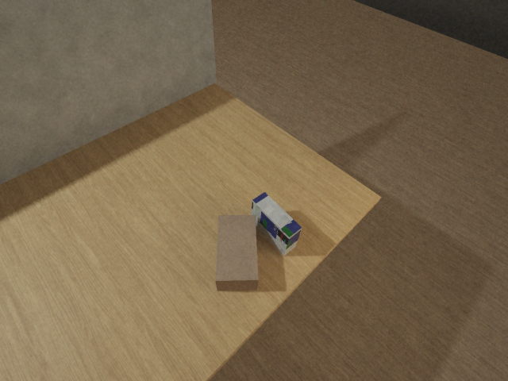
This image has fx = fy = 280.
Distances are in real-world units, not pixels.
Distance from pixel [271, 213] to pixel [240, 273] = 17.4 centimetres
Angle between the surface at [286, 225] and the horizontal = 0 degrees
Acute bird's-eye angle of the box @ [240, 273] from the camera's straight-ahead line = 6 degrees
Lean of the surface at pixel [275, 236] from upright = 0 degrees
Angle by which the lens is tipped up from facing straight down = 37 degrees
